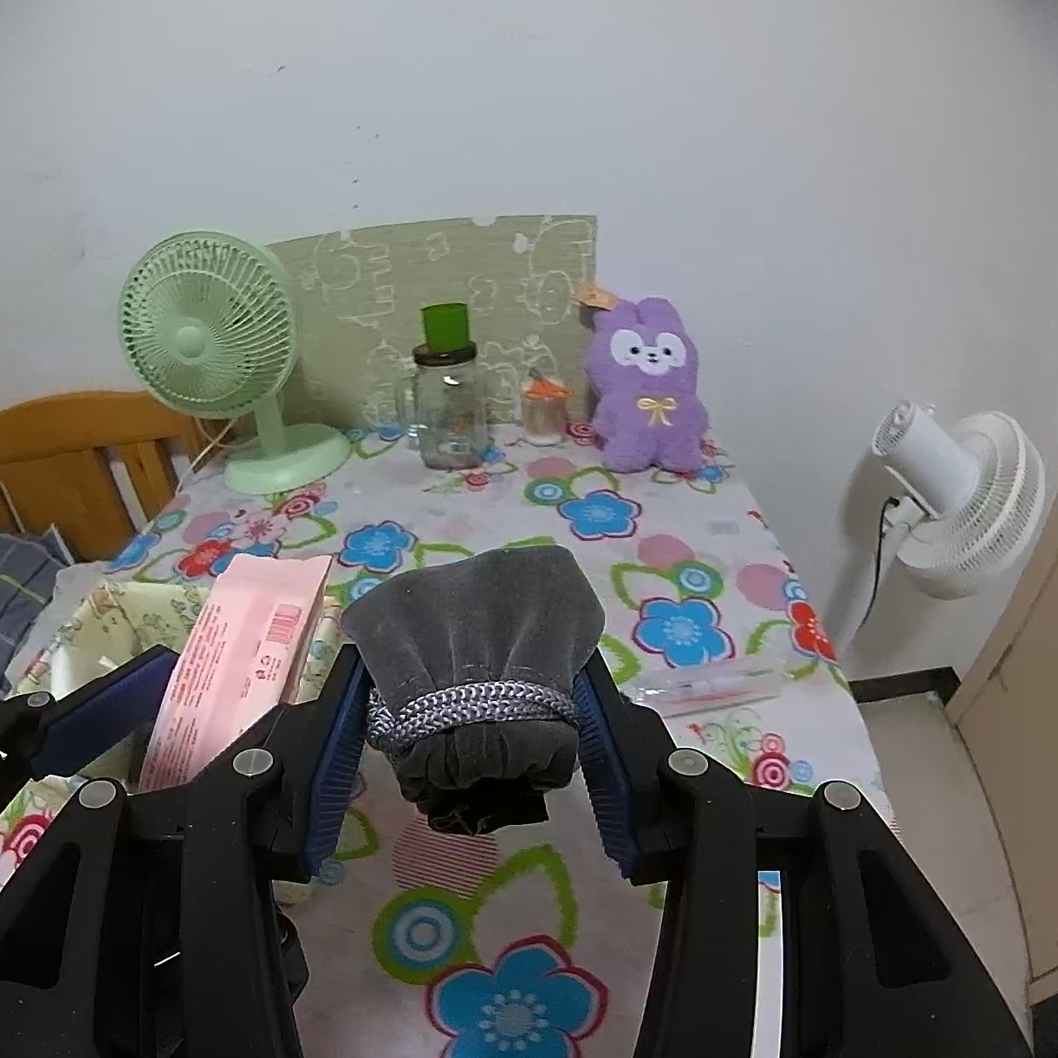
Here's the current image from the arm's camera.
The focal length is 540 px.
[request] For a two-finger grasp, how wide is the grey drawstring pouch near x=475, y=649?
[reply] roughly 4 cm
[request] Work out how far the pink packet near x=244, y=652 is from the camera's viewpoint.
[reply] roughly 14 cm
